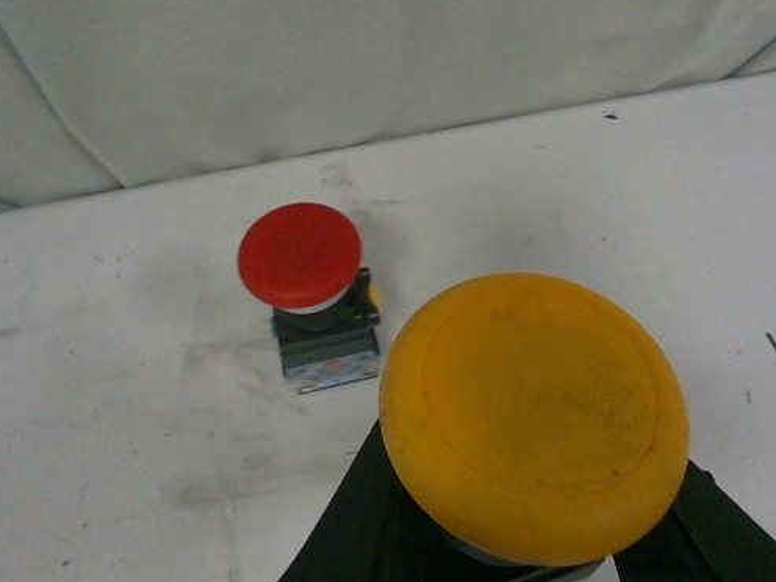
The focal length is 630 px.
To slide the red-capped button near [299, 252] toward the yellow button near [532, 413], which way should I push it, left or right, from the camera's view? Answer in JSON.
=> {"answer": "right"}
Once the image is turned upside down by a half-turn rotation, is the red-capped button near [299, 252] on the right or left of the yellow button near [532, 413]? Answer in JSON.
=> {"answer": "right"}
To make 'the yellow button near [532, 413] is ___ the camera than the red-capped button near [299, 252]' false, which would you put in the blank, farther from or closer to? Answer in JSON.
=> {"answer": "farther from"}
